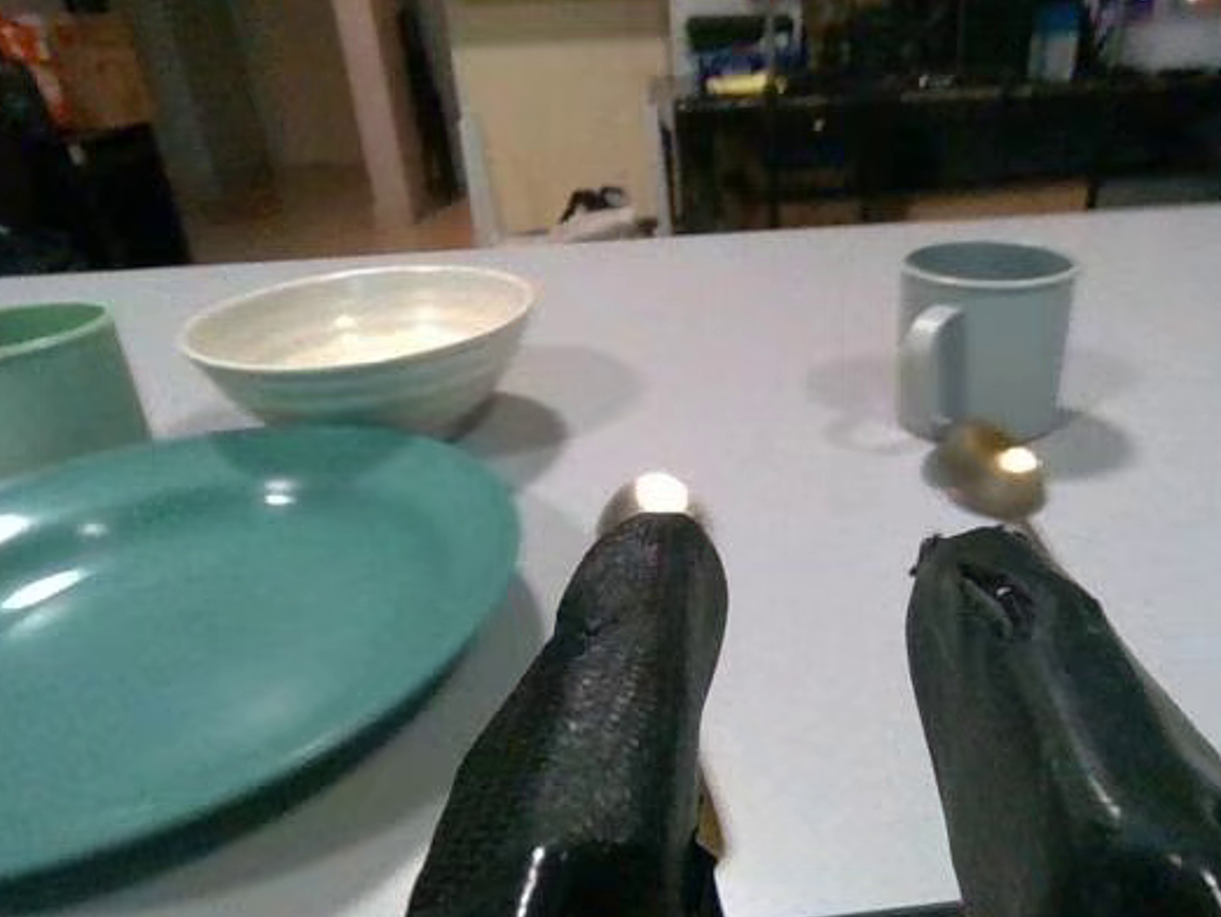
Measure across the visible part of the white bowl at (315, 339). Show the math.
True size: about 15.7 cm
Edges: (184, 327), (510, 357)
Apparent size = sqrt((510 - 184)^2 + (357 - 327)^2) = 327 px
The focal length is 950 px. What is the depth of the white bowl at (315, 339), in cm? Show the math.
Distance = focal length * true size / apparent size = 950 * 15.7 / 327 = 45.6 cm
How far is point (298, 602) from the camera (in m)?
0.323
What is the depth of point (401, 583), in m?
0.319
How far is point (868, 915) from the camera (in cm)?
21.7
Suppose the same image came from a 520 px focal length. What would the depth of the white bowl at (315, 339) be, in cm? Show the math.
Distance = focal length * true size / apparent size = 520 * 15.7 / 327 = 25.0 cm
